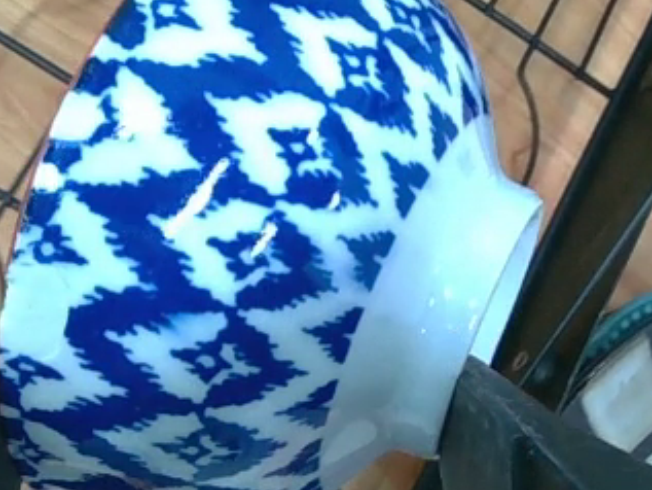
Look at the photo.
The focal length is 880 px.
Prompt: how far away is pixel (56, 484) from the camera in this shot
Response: 12.6 cm

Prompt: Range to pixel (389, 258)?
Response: 11.9 cm

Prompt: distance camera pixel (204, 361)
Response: 11.2 cm

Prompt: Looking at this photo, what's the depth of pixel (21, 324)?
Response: 11.3 cm

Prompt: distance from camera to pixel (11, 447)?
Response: 12.5 cm

